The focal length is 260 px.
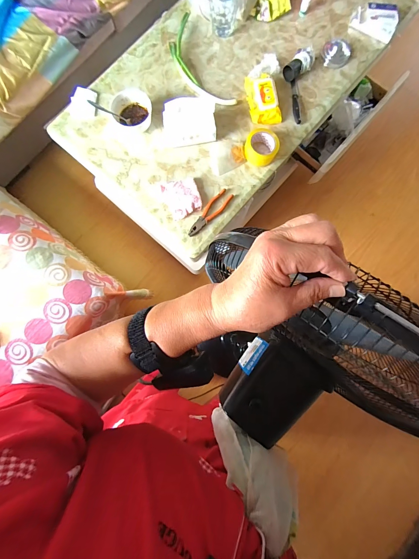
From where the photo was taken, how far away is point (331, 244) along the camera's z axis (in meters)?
0.208

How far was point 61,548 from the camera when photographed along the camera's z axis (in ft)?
0.513

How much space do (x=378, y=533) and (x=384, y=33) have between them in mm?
2009

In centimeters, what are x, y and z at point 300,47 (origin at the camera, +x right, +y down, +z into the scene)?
(32.7, -83.3, 94.1)

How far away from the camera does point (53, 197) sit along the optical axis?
1.328 m

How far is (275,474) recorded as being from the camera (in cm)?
31.3

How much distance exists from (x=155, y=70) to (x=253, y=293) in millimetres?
1057

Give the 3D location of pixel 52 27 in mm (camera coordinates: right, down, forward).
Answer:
(-625, -1006, 1046)

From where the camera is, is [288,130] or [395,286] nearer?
[288,130]

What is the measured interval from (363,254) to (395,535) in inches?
49.40

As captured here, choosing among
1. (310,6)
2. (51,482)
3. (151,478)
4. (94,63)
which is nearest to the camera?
(51,482)

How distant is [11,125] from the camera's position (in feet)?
3.722

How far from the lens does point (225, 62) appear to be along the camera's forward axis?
0.937 m

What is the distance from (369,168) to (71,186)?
4.980 feet

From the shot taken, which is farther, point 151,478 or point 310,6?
point 310,6

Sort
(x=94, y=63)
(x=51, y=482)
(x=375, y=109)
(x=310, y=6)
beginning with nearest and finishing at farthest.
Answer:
(x=51, y=482)
(x=310, y=6)
(x=375, y=109)
(x=94, y=63)

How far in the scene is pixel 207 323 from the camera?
0.243m

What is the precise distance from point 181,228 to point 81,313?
441mm

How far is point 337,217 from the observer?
4.311 ft

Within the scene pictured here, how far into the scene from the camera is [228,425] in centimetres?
37.5

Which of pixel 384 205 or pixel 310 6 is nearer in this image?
pixel 310 6

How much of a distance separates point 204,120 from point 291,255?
30.06 inches

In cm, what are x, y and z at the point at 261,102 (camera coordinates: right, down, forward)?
(17.1, -58.1, 85.9)
